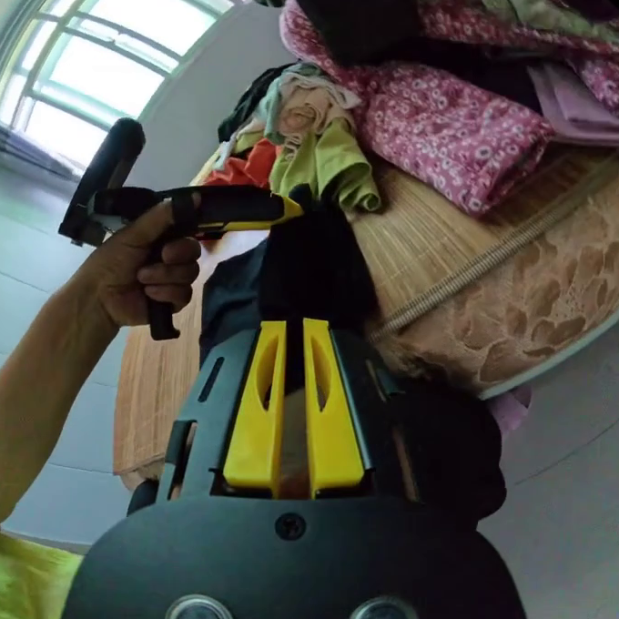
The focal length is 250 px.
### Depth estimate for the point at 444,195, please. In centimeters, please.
About 30.5 centimeters.

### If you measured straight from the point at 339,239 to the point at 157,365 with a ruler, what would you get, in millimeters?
It comes to 869 millimeters.

